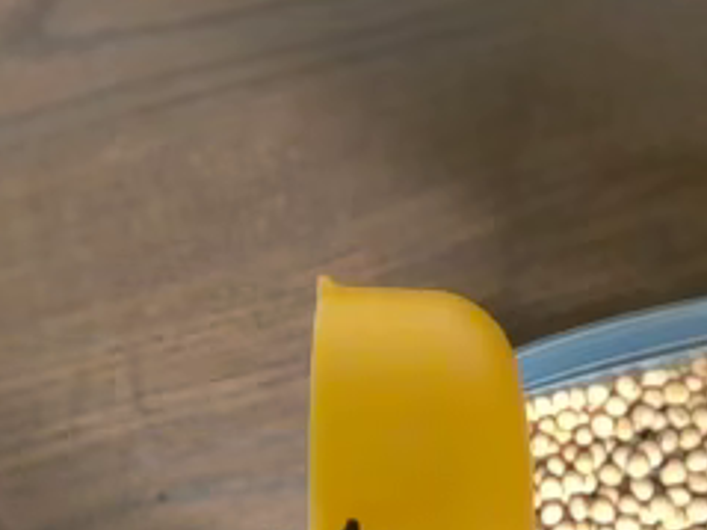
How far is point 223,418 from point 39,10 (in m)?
0.184

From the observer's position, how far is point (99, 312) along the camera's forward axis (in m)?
0.354

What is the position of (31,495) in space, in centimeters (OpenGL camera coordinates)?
(-11.7, -8.4, -33.9)

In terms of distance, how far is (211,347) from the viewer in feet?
1.140

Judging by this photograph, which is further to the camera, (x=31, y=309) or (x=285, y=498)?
(x=31, y=309)

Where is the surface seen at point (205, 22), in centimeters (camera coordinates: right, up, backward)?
(-5.9, 9.6, -38.0)

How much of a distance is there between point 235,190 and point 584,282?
0.131 m

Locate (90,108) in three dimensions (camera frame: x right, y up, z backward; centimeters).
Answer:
(-10.4, 6.2, -37.5)

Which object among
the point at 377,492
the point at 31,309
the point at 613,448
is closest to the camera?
the point at 377,492

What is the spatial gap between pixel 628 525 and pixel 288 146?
0.182 meters

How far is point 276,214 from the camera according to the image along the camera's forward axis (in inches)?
14.09

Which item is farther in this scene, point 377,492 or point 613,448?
point 613,448

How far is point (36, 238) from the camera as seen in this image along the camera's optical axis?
36.3cm

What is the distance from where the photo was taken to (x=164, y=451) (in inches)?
13.37

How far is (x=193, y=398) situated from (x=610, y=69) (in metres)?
0.195

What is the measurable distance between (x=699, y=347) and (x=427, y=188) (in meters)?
0.121

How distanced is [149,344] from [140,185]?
0.062 m

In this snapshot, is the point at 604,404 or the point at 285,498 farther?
the point at 285,498

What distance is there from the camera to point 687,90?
358 mm

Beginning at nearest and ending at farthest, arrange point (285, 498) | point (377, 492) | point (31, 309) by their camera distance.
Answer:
point (377, 492)
point (285, 498)
point (31, 309)

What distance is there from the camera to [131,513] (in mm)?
335

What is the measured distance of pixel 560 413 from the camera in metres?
0.278

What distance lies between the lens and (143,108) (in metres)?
0.373
